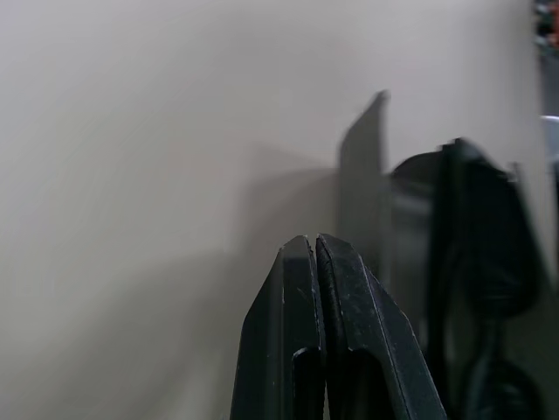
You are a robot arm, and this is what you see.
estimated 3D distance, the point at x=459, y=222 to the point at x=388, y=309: 6.9cm
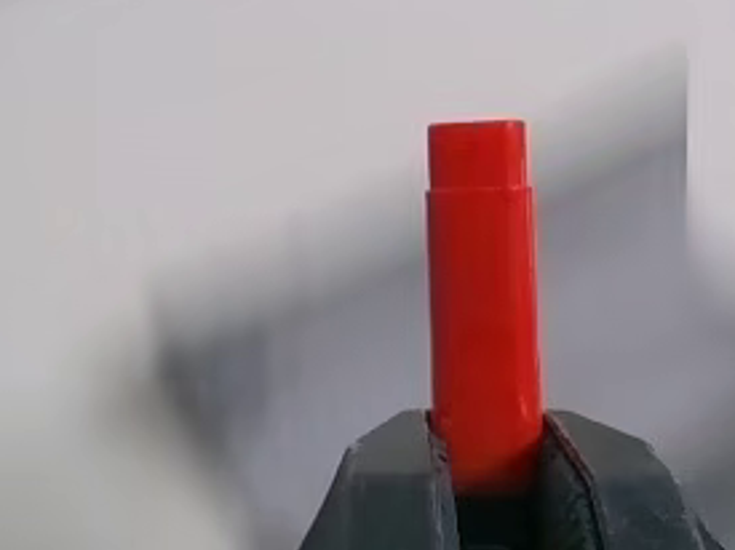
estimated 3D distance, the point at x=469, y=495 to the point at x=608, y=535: 2.1cm
